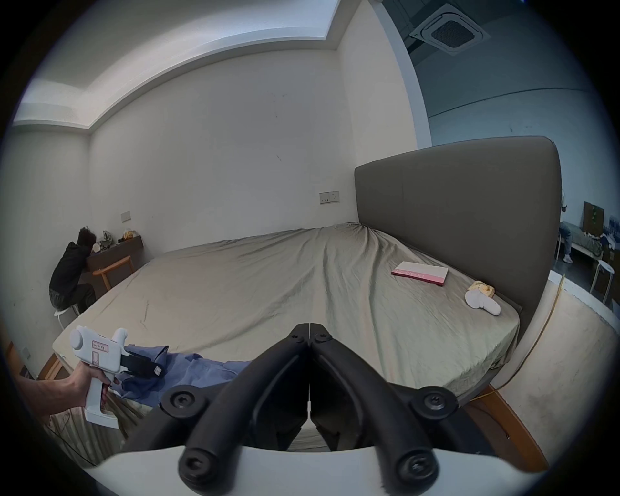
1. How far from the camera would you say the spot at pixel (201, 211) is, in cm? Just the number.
144.8
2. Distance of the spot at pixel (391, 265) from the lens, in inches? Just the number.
29.3
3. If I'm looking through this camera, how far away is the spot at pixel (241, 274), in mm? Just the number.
832
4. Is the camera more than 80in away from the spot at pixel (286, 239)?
No.
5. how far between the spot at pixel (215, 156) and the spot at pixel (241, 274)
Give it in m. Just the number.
1.162
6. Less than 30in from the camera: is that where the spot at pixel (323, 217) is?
No.
